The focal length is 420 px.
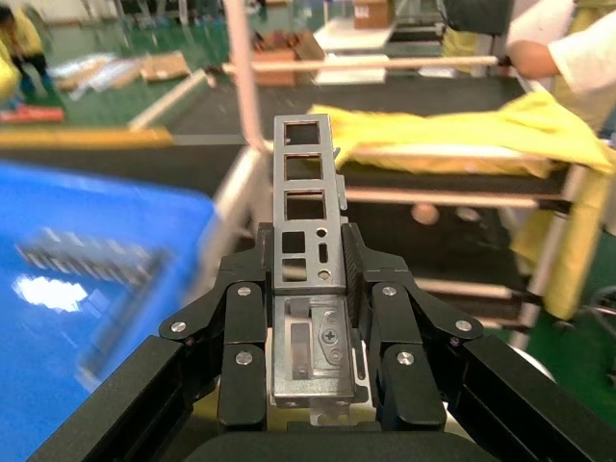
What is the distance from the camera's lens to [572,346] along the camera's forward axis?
142.9 cm

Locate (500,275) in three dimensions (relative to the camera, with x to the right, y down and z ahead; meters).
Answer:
(0.523, 0.123, 1.167)

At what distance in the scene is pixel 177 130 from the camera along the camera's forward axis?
1.173 metres

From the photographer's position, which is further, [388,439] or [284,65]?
[284,65]

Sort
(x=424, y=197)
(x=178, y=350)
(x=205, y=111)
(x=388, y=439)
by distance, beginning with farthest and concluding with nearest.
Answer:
(x=205, y=111) → (x=424, y=197) → (x=178, y=350) → (x=388, y=439)

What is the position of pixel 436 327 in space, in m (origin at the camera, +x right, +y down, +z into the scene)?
(0.033, 0.025, 0.109)

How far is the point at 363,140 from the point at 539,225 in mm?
504

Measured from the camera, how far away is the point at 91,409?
0.079 metres

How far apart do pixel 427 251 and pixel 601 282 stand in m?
0.924

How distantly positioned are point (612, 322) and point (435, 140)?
1.074 m

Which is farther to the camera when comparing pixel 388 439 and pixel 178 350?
pixel 178 350

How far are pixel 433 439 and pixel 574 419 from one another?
3.1cm

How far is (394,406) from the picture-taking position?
0.084m

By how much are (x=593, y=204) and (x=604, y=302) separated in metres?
0.752

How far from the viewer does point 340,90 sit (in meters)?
1.411

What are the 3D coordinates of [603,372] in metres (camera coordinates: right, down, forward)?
(0.930, 0.446, 1.359)

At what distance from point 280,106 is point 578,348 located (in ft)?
4.127

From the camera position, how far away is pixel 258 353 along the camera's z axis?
0.096 metres

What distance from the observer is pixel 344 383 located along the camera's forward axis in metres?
0.131

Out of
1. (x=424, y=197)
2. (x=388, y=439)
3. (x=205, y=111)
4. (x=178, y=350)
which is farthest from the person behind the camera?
(x=205, y=111)

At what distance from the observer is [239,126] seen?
119.1 centimetres

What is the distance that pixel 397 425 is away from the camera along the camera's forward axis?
8.2 centimetres
